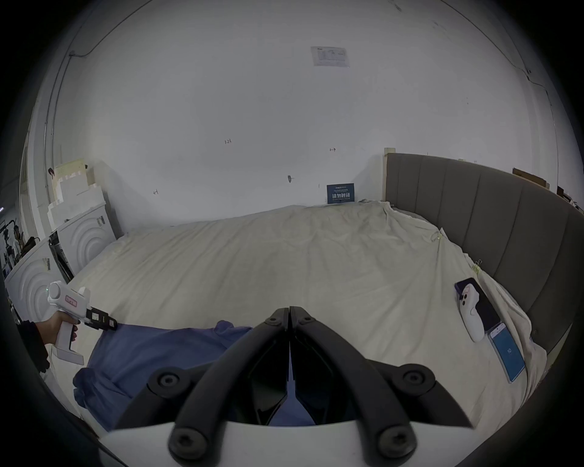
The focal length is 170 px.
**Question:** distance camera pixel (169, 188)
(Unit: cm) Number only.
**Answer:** 98.8

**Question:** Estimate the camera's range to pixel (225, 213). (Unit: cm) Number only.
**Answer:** 108.2

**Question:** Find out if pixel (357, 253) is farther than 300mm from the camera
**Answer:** yes

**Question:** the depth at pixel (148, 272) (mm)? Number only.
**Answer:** 509

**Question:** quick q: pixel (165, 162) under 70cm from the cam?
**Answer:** no

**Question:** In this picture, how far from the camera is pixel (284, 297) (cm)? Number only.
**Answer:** 39.3

